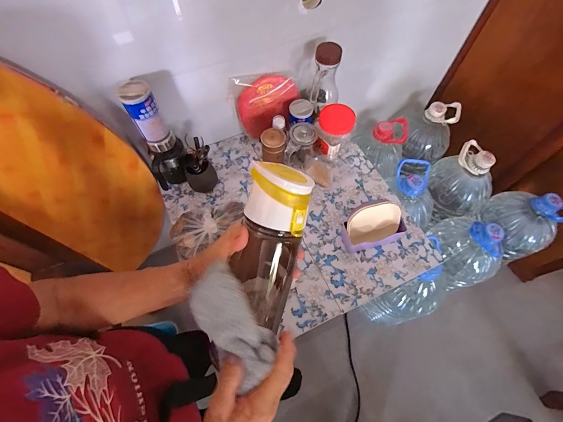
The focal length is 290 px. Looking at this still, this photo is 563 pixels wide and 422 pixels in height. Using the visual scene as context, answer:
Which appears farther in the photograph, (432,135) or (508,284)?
(508,284)

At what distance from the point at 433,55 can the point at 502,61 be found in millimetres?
208

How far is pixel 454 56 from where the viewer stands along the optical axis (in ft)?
3.450

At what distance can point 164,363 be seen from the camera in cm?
46.4

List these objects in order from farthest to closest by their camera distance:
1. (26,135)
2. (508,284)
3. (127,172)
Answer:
(508,284), (127,172), (26,135)

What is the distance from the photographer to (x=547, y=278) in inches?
48.41

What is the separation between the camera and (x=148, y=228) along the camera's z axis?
3.254ft

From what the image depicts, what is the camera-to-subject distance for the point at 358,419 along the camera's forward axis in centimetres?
102.8

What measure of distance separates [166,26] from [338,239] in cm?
62.8

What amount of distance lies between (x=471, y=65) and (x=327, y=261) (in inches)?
35.58

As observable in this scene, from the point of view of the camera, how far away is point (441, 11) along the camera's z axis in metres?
0.872

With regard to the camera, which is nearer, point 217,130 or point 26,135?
point 26,135

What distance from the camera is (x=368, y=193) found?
83.0 cm

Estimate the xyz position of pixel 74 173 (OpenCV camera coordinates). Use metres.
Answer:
(-0.509, -0.092, 0.722)

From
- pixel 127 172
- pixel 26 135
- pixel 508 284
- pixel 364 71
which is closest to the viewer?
pixel 26 135

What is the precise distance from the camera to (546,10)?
793 millimetres

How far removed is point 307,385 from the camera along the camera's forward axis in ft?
3.695

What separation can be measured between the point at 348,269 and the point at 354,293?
0.059m

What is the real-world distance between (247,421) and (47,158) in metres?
0.696

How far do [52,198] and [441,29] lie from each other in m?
1.225

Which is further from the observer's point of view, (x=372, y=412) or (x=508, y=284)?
(x=508, y=284)

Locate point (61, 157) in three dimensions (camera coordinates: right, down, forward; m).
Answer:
(-0.502, -0.123, 0.671)

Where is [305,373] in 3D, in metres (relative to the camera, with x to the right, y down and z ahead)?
(0.094, 0.638, 1.152)
